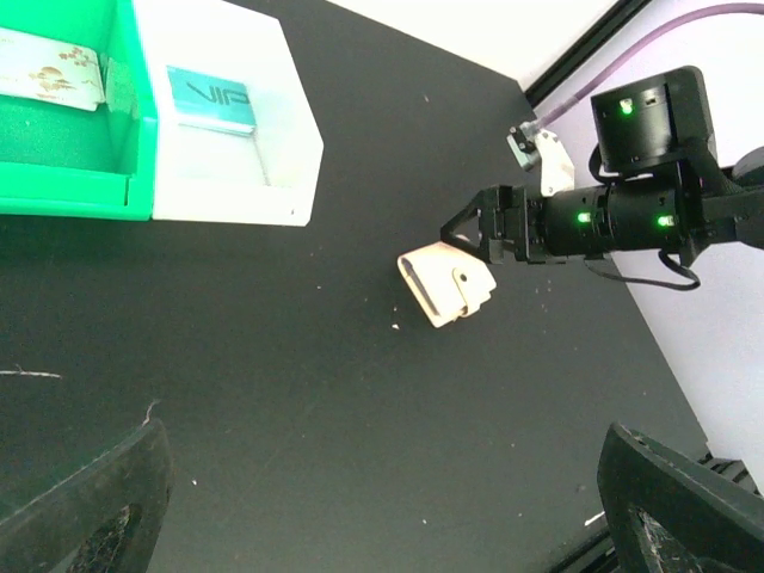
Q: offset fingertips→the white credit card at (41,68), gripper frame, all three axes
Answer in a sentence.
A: 25.1 centimetres to the left, 7.1 centimetres up and 29.4 centimetres forward to get there.
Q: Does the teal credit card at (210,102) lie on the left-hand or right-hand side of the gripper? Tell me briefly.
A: Confirmed: left.
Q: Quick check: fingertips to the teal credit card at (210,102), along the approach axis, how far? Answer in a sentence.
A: That'd be 36.4 centimetres.
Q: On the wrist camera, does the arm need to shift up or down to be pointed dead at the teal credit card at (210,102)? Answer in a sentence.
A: Nudge it up.
